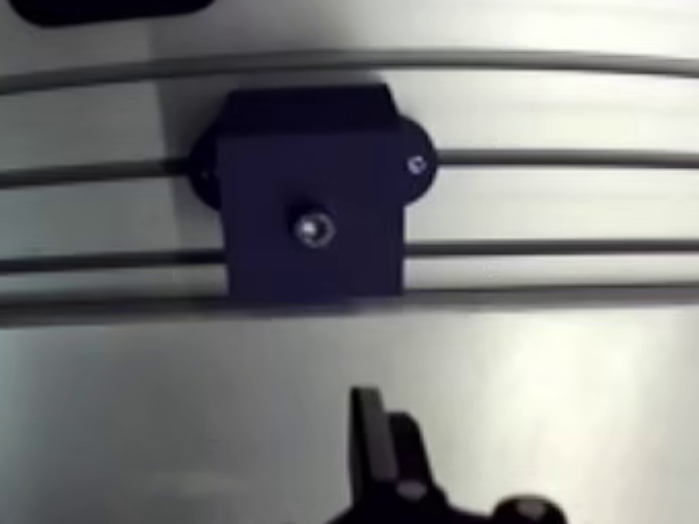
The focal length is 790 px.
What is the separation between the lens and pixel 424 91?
0.37 m

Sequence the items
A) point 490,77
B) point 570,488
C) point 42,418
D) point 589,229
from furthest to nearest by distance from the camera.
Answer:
point 570,488
point 42,418
point 589,229
point 490,77

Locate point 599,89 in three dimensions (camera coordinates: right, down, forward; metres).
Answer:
(0.123, -0.086, 0.369)

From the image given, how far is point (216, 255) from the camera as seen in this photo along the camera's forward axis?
412mm

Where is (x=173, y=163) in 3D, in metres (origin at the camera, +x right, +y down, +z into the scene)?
(-0.087, -0.050, 0.384)

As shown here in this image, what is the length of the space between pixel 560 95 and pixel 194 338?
0.745 ft

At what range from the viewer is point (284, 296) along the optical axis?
33.4 cm

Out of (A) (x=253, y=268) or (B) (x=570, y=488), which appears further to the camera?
(B) (x=570, y=488)

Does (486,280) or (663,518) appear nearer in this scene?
(486,280)

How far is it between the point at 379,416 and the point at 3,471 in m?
0.40

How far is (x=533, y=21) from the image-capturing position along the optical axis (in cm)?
35.2

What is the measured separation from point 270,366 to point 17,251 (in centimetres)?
15.2

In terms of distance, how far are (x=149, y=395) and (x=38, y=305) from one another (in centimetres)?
8.1

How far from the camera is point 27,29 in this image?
0.34m

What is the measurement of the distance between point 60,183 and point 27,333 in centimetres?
8.8

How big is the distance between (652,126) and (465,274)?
0.416 ft

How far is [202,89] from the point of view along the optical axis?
36.1 centimetres

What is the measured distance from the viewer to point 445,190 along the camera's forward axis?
1.283 ft

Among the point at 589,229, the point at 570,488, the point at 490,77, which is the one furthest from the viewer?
the point at 570,488

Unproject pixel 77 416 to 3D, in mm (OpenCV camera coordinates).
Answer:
(-159, 90, 437)

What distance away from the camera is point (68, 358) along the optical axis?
41.7 cm

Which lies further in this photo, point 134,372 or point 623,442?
point 623,442

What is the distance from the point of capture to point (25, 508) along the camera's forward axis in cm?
47.3
